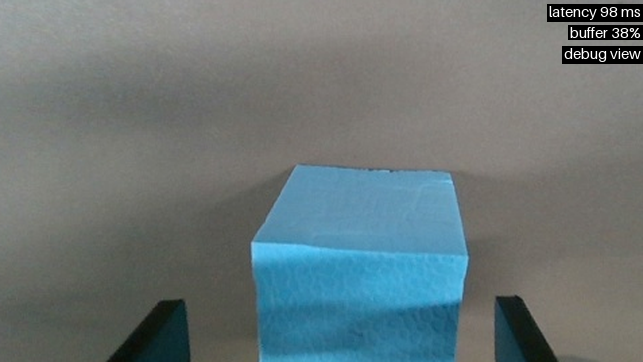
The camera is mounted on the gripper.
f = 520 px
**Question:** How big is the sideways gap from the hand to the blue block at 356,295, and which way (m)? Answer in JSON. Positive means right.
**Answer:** {"right_m": 0.005}

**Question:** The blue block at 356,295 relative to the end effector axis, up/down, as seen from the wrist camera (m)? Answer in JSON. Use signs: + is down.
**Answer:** {"down_m": -0.014}

